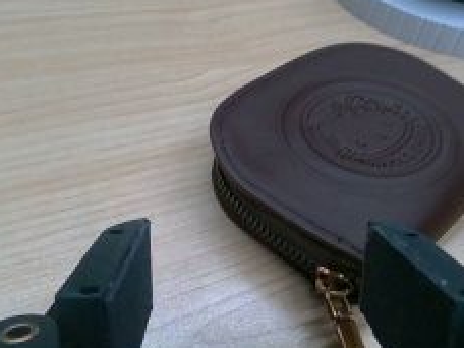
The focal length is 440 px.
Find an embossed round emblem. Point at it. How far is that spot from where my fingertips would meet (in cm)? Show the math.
Where the fingertips would meet: pixel (253, 257), depth: about 11.4 cm
Embossed round emblem: pixel (367, 131), depth: about 15.5 cm
Forward = object depth - fingertip depth = 15.5 - 11.4 = 4.1 cm
Right of the fingertips: about 4.3 cm
Down from the fingertips: about -4.2 cm
Straight-line distance = sqrt(forward^2 + right^2 + down^2) = sqrt(4.1^2 + 4.3^2 + (-4.2)^2) = 7.3 cm
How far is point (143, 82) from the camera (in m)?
0.211
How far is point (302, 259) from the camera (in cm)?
13.7
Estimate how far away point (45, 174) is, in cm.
17.0
